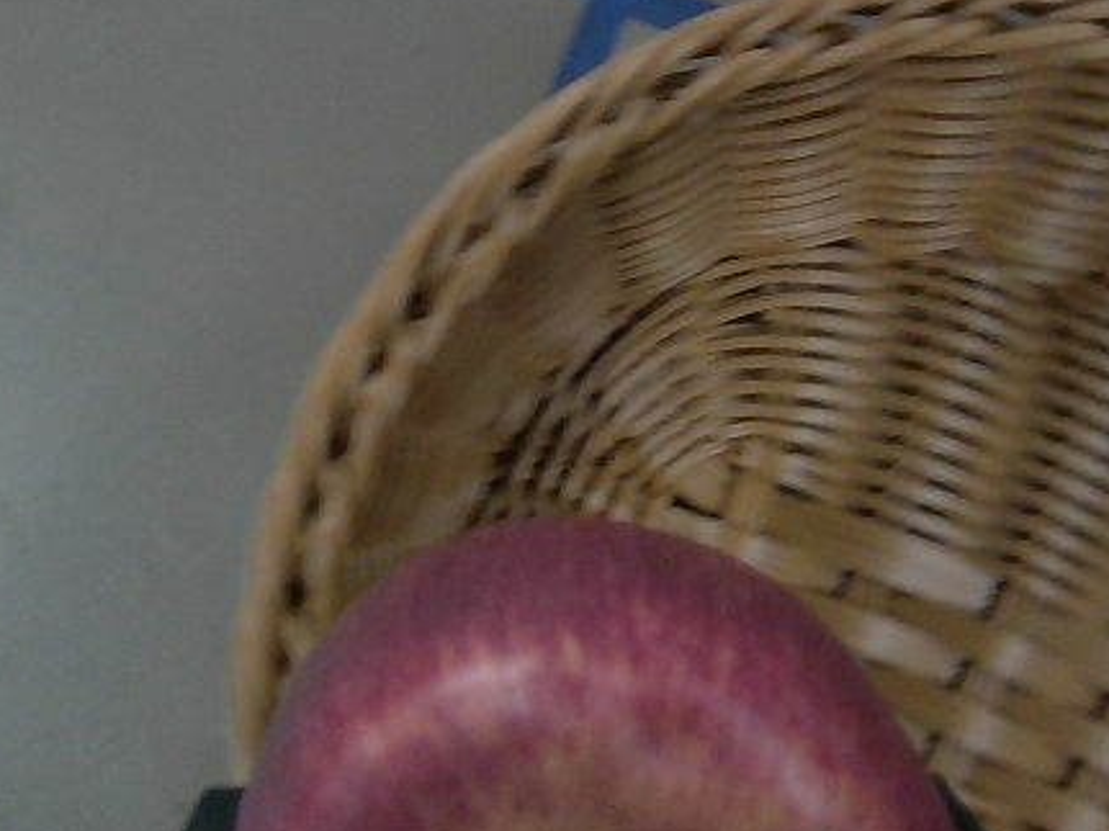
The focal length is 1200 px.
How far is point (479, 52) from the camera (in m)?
0.266
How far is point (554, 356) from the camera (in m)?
0.249
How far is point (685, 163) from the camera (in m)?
0.215
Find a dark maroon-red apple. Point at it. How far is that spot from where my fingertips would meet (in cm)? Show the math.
Where the fingertips would meet: at (564, 824), depth ≈ 16.0 cm
Dark maroon-red apple: at (577, 773), depth ≈ 12.2 cm
Forward = object depth − fingertip depth = 12.2 − 16.0 = -3.8 cm
Right of the fingertips ≈ -0.1 cm
Down from the fingertips ≈ -1.9 cm
Total distance = √(forward² + right² + down²) = √((-3.8)² + (-0.1)² + (-1.9)²) = 4.2 cm
